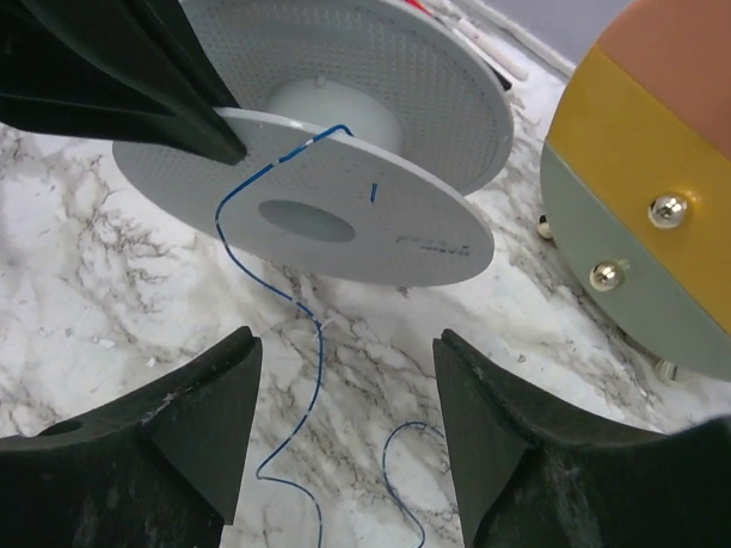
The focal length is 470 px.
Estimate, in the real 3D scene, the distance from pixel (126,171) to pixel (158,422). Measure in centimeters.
19.4 centimeters
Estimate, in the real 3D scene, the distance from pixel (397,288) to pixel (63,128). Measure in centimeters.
28.5 centimeters
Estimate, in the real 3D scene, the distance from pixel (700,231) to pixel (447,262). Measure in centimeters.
15.3 centimeters
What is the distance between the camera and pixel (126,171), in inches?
9.4 inches
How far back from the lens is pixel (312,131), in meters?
0.161 meters
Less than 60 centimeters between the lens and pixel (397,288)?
yep
